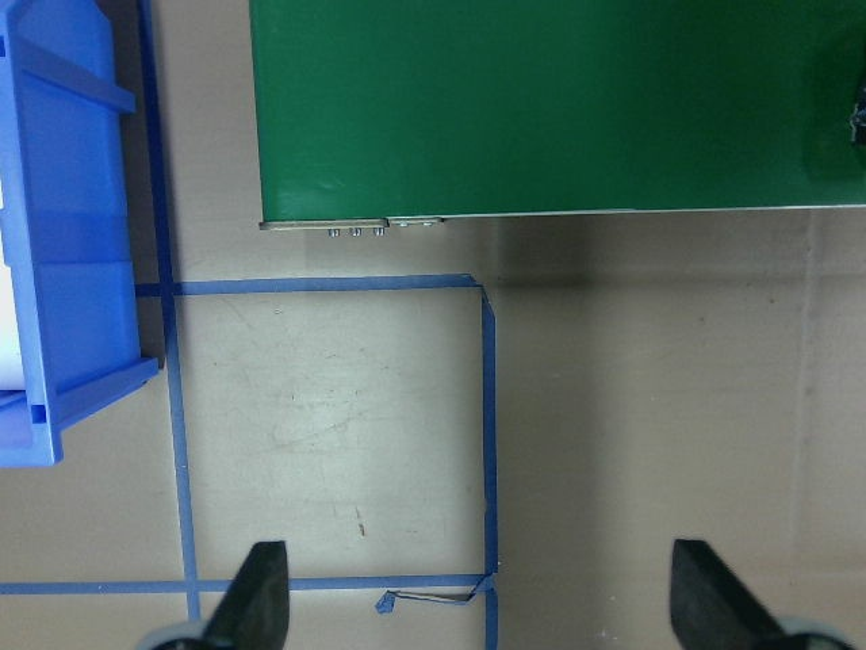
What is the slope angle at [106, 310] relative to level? 89°
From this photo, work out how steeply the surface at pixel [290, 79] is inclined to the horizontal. 1°
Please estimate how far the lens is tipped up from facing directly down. 8°
